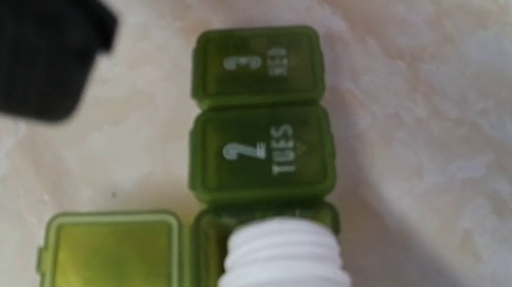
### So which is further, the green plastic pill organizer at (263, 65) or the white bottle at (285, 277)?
the green plastic pill organizer

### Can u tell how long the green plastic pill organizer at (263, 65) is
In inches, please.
around 1.6 in

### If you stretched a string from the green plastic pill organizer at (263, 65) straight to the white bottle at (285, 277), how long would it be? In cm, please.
around 7.3 cm

